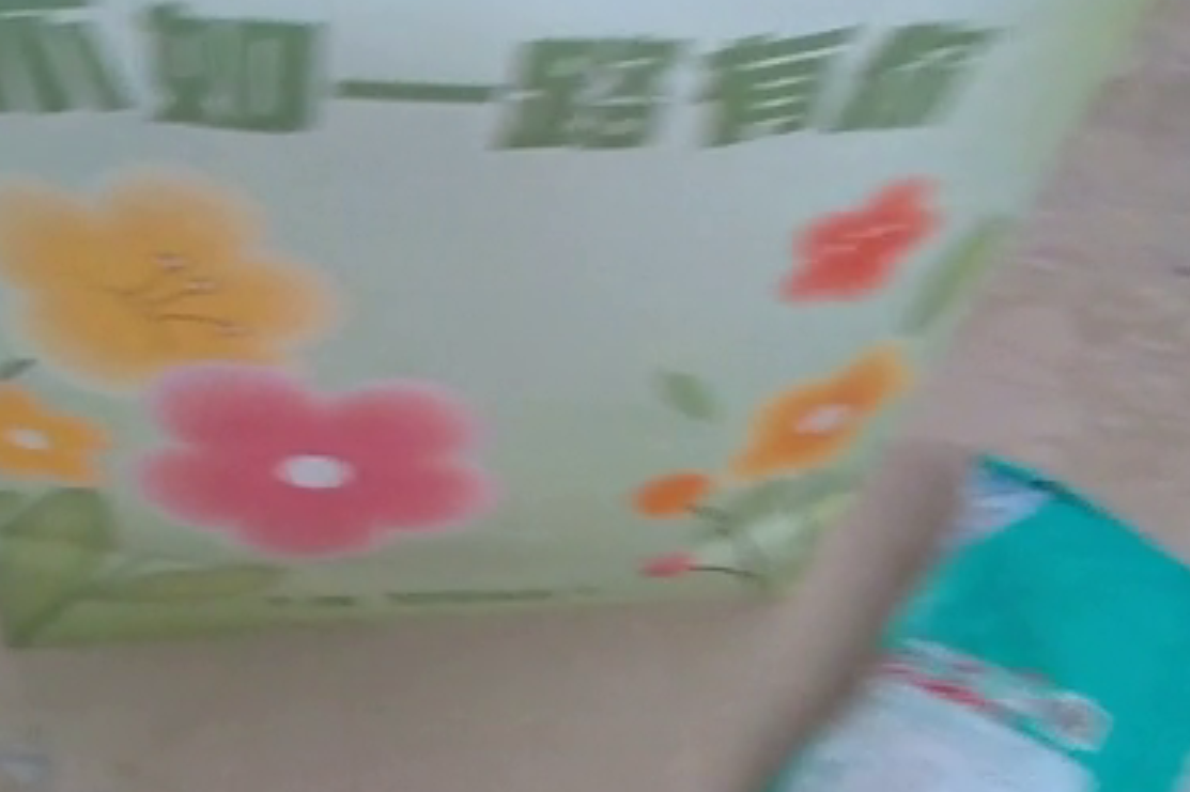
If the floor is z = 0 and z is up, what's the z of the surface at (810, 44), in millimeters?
193
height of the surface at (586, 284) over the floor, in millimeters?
147
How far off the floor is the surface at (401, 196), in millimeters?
166
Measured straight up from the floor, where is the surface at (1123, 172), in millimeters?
0
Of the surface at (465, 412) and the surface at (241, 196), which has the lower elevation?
surface at (465, 412)
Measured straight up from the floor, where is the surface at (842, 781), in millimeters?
26
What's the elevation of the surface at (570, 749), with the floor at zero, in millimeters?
0
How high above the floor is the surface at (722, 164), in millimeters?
172
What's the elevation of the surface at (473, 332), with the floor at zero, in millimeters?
135
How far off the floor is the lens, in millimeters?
292
